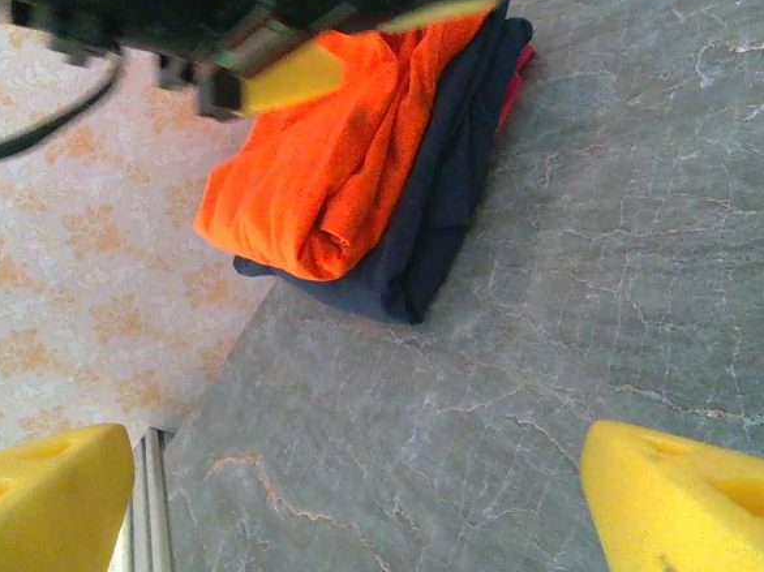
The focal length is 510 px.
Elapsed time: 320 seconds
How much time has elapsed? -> The elapsed time is 320 seconds.
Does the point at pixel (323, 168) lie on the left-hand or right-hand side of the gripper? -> left
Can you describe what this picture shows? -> A stack of folded fabric, with orange on top of dark cloth and a bit of red, sits on a gray veined surface beside a floral-patterned wall, with yellow gripper fingers at the edges.
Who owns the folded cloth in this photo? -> The photo doesn't show who owns the cloth, so I can't tell.
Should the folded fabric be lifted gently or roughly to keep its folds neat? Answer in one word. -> Gently
